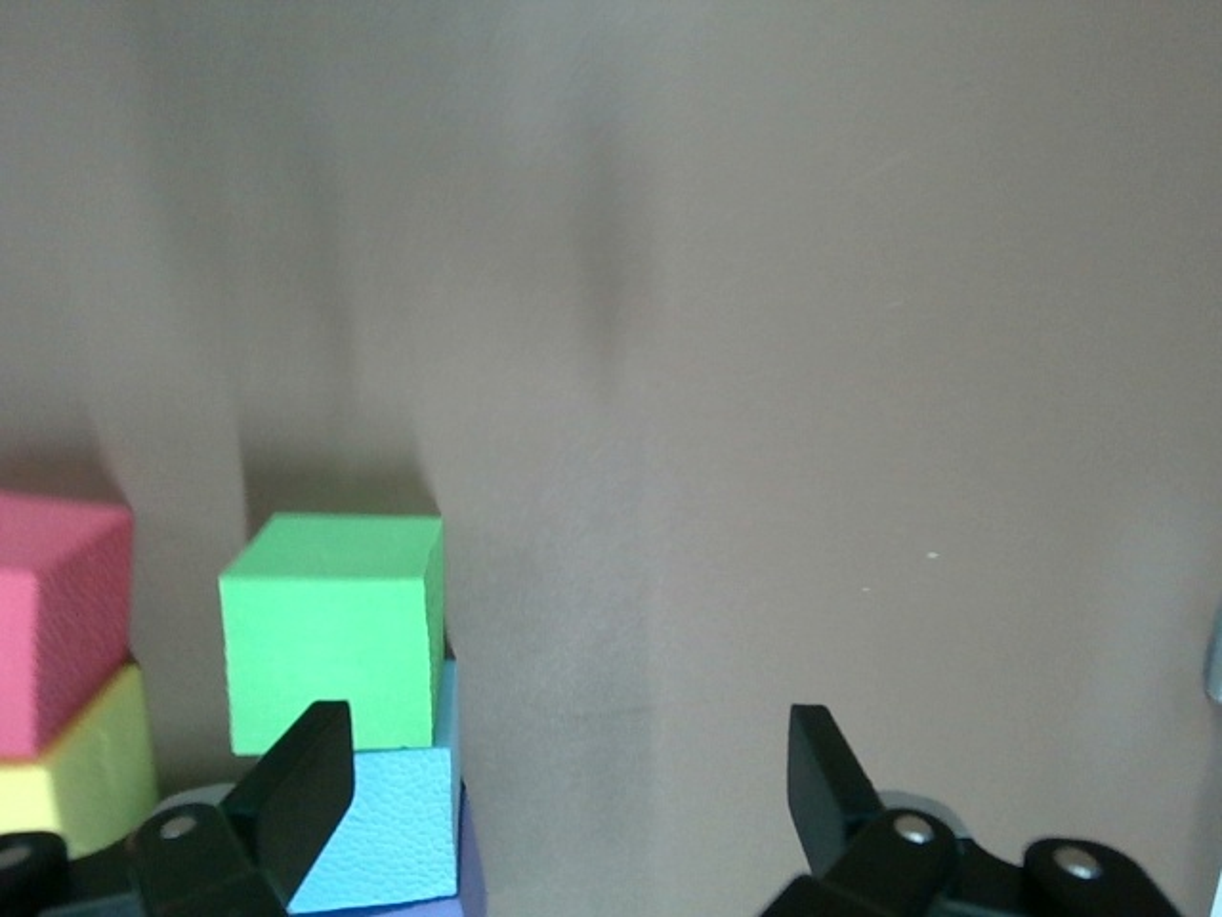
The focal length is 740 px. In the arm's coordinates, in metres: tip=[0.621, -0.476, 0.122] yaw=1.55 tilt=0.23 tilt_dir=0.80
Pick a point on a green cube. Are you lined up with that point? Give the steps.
Green cube: pixel (335, 650)
Going straight down, the gripper lands at: (534, 547)
Offset right in the picture ≈ -0.064 m
Offset up in the picture ≈ -0.006 m
Picture right, in the arm's axes = (cos(yaw), sin(yaw)) = (cos(1.55), sin(1.55)) = (0.021, 1.000)
Picture up, in the arm's axes = (-sin(yaw), cos(yaw)) = (-1.000, 0.021)
Move = offset right × picture right + offset up × picture up = -0.064 × (0.021, 1.000) + (-0.006) × (-1.000, 0.021) = (0.005, -0.064) m
New position = tip + move = (0.621, -0.476) + (0.005, -0.064) = (0.626, -0.540) m
Distance to move = √(0.005² + (-0.064)²) = 0.064 m
Lined up (within 0.02 m)? 0.064 ≥ 0.02, so no
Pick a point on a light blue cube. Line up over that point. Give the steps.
Light blue cube: pixel (382, 822)
Going straight down, the gripper lands at: (534, 547)
Offset right in the picture ≈ -0.056 m
Offset up in the picture ≈ -0.068 m
Picture right, in the arm's axes = (cos(yaw), sin(yaw)) = (cos(1.55), sin(1.55)) = (0.021, 1.000)
Picture up, in the arm's axes = (-sin(yaw), cos(yaw)) = (-1.000, 0.021)
Move = offset right × picture right + offset up × picture up = -0.056 × (0.021, 1.000) + (-0.068) × (-1.000, 0.021) = (0.067, -0.057) m
New position = tip + move = (0.621, -0.476) + (0.067, -0.057) = (0.688, -0.533) m
Distance to move = √(0.067² + (-0.057)²) = 0.088 m
Lined up before moving (within 0.02 m)? 0.088 ≥ 0.02, so no
